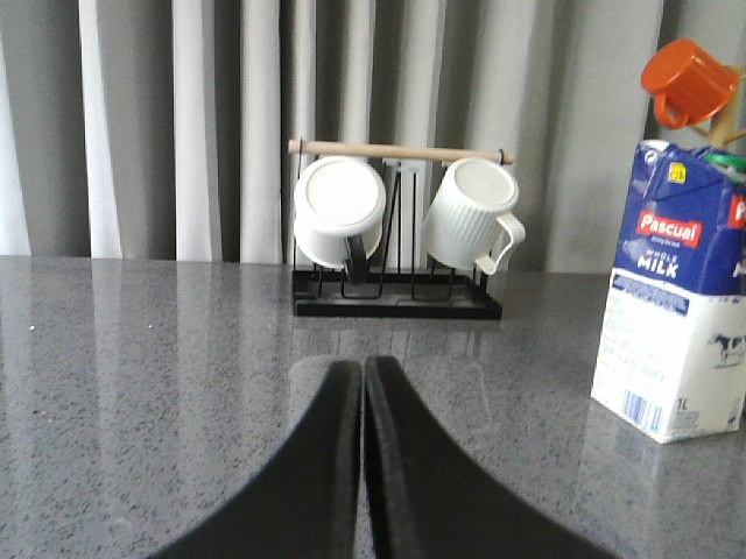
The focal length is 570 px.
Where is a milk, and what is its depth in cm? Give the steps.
Location: (676, 303)
Edges: (660, 443), (708, 148)
Span in the image = √((708 - 660)² + (443 - 148)²) = 299 px
Actual span ≈ 19.9 cm
Distance = focal length × actual span / span in the image = 570 × 19.9 / 299 = 37.9 cm
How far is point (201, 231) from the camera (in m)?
0.75
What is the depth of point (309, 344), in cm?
51.6
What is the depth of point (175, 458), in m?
0.34
